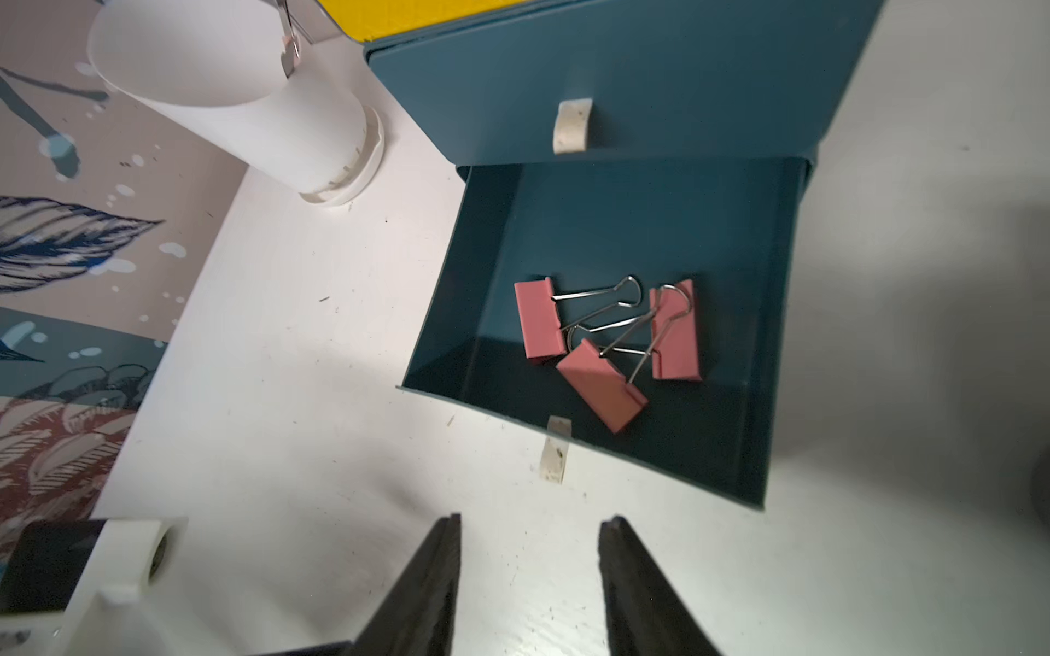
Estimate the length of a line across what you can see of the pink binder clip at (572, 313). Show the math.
Physical span ≈ 7.9 cm
Edges: (520, 324), (640, 301)
Span in pixels = √((640 − 520)² + (324 − 301)²) = 122 px
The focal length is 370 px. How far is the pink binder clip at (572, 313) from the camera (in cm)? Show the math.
Depth = focal length × physical span ÷ span in pixels = 370 × 7.9 ÷ 122 = 24.0 cm
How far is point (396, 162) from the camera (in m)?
0.380
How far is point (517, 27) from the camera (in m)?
0.131
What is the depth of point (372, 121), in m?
0.381
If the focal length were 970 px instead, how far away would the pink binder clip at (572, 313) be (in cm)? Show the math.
Depth = focal length × physical span ÷ span in pixels = 970 × 7.9 ÷ 122 = 62.8 cm
